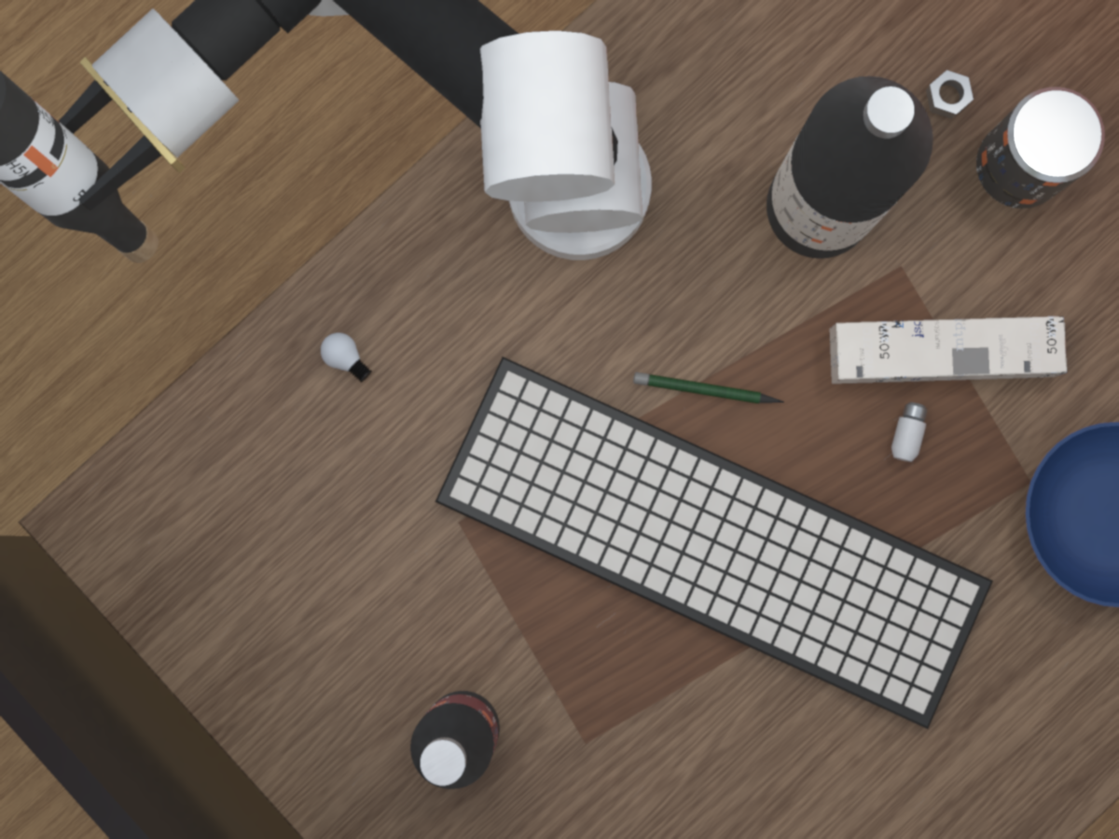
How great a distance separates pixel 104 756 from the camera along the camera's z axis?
4.023ft

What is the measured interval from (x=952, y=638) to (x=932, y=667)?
0.091ft

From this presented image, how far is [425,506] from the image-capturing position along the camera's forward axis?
141.0cm

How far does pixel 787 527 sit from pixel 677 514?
0.291ft

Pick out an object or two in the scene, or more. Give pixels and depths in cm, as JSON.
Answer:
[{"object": "nut", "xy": [959, 85], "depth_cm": 142.4}]

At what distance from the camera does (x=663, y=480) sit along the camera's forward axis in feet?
4.584

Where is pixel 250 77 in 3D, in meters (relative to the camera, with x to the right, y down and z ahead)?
(-0.412, -0.455, 2.313)

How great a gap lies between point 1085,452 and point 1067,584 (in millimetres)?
110

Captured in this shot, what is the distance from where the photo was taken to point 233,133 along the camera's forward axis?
7.569 ft

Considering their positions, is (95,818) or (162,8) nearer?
(95,818)

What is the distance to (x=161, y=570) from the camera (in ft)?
4.615

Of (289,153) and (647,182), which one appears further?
(289,153)

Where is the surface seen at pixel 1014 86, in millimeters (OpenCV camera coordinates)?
(376, -276, 1436)

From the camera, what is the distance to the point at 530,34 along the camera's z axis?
3.763ft

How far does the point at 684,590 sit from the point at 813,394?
0.630ft

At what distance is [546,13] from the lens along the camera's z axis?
7.606 feet

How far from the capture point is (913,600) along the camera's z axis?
4.548 ft

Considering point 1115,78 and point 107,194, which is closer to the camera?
point 107,194
